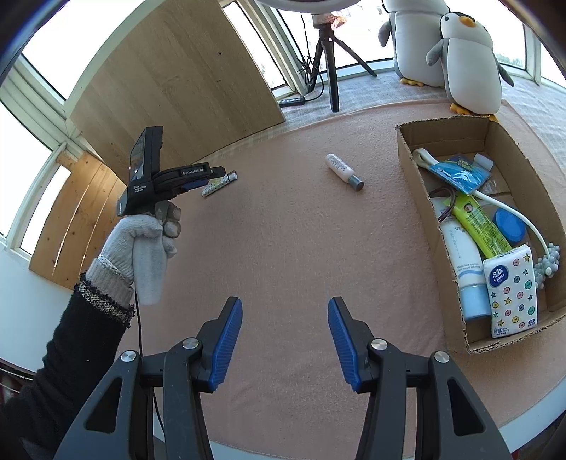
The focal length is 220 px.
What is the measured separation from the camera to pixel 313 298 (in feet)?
0.79

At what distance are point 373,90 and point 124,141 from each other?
0.65 metres

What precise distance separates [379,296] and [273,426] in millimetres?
194

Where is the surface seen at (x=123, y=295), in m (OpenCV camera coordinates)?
(-0.207, 0.064, 0.221)

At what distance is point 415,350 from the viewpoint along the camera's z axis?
6.71 inches

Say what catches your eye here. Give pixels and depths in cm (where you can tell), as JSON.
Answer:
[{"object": "ring-light tripod", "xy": [329, 67]}, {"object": "cardboard box", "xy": [407, 155], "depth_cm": 19.7}]

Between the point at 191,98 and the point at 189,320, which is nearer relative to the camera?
the point at 189,320

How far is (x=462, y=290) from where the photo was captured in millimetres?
142

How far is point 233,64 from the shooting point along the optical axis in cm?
31.4

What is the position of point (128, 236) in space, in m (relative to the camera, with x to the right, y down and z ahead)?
(-0.191, -0.011, 0.219)

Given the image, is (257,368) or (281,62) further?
(281,62)

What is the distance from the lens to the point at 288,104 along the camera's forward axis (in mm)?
447

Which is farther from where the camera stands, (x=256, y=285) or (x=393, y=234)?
(x=256, y=285)

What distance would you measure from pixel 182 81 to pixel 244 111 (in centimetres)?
16.4

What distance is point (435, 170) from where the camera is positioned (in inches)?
7.37

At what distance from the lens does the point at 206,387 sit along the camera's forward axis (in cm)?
6.1

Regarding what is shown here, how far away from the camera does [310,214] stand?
291 mm

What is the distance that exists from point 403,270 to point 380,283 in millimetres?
30
